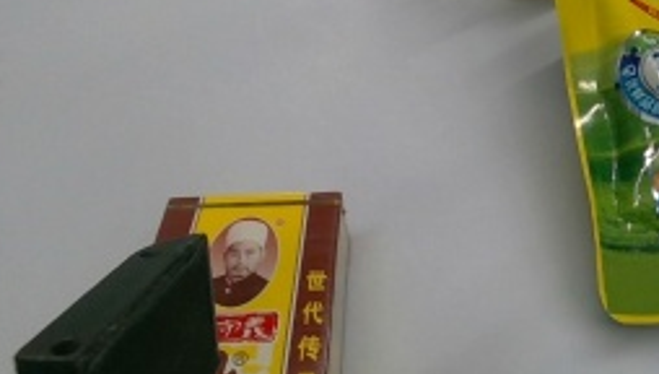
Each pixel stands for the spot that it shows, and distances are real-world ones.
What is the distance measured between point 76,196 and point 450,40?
18.2 centimetres

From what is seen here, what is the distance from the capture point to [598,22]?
195 mm

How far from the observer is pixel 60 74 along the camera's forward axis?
0.972ft

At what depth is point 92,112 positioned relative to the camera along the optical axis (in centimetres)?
27.1

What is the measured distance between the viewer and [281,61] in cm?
28.1

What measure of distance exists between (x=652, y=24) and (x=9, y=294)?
0.243 m

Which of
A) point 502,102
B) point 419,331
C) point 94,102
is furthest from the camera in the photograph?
point 94,102

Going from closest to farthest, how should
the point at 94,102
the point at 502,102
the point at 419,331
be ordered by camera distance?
the point at 419,331
the point at 502,102
the point at 94,102

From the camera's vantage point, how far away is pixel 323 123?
0.246m

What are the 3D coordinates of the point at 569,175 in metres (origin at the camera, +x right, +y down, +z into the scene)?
(0.092, -0.005, 0.207)

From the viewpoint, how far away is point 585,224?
19.0 centimetres

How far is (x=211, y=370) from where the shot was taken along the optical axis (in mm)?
95

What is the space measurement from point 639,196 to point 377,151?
101 millimetres

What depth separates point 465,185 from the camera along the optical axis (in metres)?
0.210

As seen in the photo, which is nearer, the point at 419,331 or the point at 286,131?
the point at 419,331

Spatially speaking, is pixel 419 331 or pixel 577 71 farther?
pixel 577 71

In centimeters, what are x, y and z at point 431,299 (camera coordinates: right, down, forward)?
(3.4, 3.7, 17.8)

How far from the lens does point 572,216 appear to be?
0.635 ft

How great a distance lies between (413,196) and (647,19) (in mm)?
102

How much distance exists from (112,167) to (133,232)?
40 mm

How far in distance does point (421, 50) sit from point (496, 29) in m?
0.040

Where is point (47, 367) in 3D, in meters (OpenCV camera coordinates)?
(-0.031, 0.020, 0.063)

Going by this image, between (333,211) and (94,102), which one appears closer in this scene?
(333,211)
